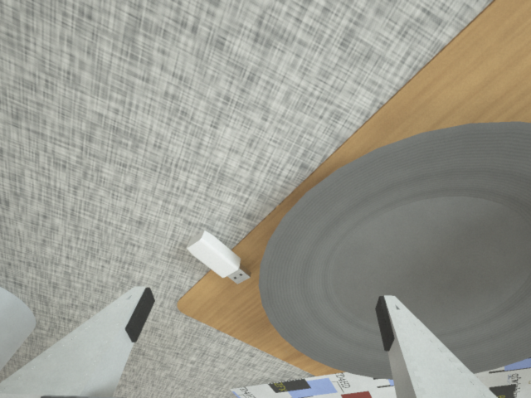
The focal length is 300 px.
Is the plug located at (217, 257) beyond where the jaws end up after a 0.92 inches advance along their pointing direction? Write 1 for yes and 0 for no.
1
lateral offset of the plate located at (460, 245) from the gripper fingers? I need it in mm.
right: 111 millimeters
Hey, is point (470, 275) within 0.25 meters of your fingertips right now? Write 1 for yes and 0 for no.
1
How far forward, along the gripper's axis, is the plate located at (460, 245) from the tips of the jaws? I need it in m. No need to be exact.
0.05 meters
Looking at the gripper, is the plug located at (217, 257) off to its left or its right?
left
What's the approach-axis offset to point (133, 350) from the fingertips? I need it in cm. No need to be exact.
6 centimeters
